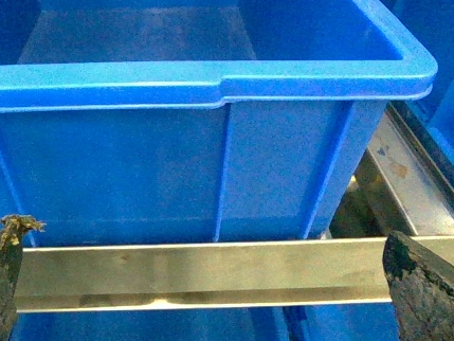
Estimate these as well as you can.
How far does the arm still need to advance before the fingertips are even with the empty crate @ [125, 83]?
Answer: Approximately 115 millimetres
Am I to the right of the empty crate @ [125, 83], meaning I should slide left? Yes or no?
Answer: Yes
